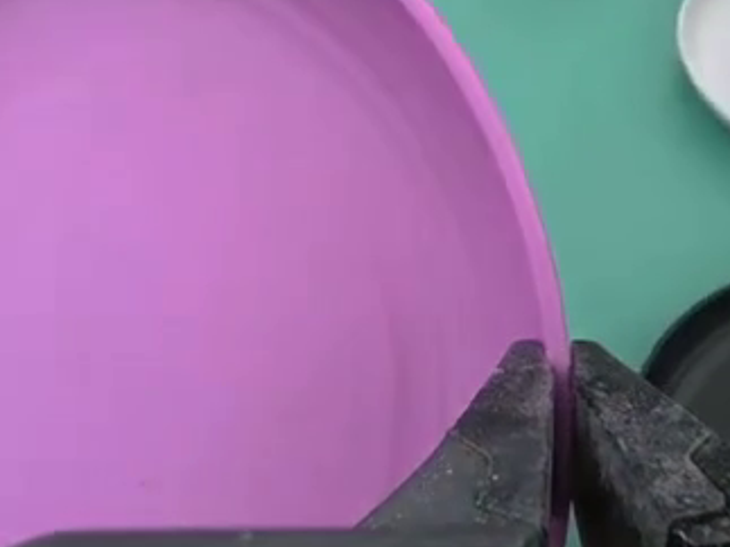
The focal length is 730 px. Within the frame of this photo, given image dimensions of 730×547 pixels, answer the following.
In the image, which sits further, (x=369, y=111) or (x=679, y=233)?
(x=679, y=233)

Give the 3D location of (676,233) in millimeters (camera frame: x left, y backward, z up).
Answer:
(-157, -349, 20)

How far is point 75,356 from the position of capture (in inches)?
6.20

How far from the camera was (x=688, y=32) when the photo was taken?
39.7 cm

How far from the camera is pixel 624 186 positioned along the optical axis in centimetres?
37.1

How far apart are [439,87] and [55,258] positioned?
0.090m

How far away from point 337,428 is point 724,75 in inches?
14.10

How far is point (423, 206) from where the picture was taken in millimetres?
123

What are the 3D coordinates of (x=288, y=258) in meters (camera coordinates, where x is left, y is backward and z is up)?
(0.013, -0.140, 0.003)

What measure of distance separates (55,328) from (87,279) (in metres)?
0.012

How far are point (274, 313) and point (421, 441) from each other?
0.037 meters

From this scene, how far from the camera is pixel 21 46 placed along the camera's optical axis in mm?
157

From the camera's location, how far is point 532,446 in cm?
7.1

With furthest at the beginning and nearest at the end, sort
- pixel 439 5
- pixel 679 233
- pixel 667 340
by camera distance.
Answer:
1. pixel 439 5
2. pixel 679 233
3. pixel 667 340

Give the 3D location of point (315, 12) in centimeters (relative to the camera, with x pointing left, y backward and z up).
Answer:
(0.8, -12.8, 4.5)

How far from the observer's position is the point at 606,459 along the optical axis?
0.075 m

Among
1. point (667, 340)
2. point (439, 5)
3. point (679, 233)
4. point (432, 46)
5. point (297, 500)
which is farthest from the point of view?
point (439, 5)

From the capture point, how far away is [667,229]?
352mm

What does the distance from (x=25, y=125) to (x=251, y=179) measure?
51 millimetres

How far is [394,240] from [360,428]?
3.4 cm

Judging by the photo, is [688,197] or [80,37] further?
[688,197]

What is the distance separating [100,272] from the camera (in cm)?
15.6

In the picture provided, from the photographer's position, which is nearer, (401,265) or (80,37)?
(401,265)
